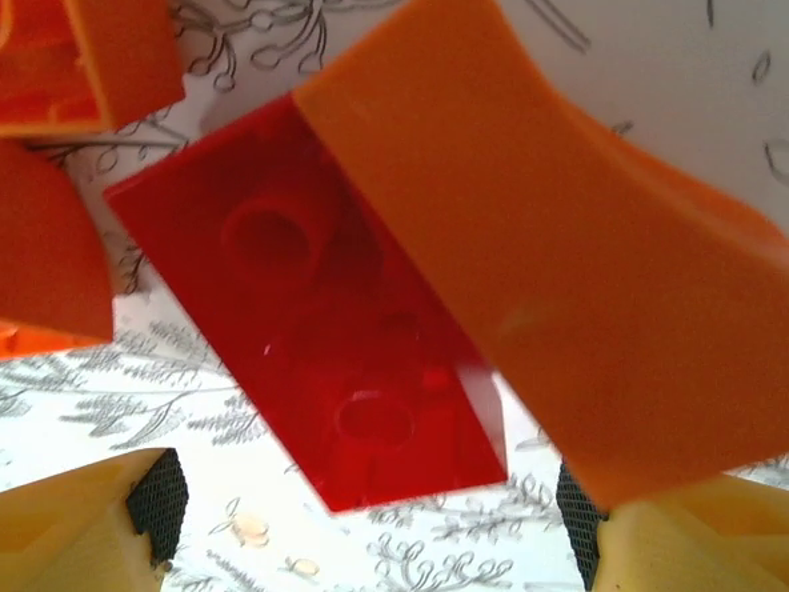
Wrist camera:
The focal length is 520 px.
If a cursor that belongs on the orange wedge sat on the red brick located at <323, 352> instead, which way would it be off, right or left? left
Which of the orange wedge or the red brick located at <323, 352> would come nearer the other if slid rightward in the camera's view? the red brick
